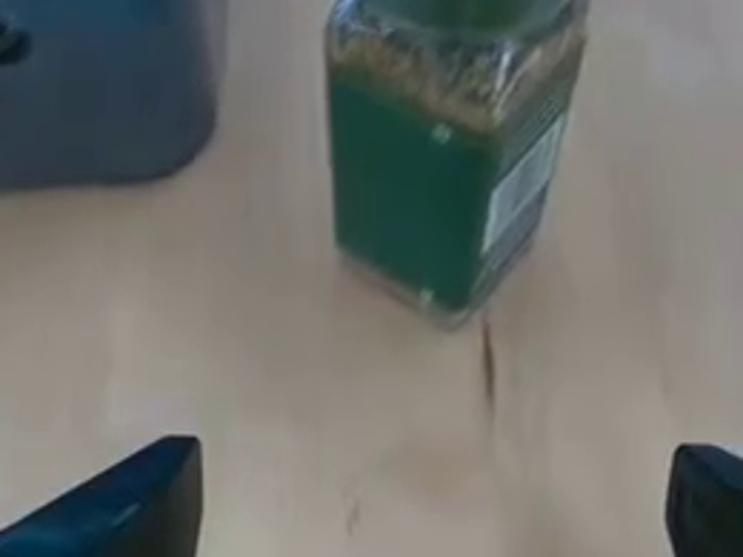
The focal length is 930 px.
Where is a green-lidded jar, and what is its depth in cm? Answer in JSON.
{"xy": [455, 29], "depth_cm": 16.1}
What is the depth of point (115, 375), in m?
0.235
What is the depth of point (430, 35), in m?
0.164
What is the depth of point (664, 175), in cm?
26.2
